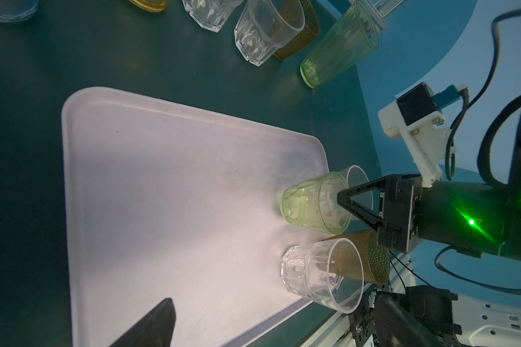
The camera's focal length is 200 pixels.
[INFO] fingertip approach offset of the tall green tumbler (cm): 36.9
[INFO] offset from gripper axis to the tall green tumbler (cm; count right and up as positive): +14.2, +15.3
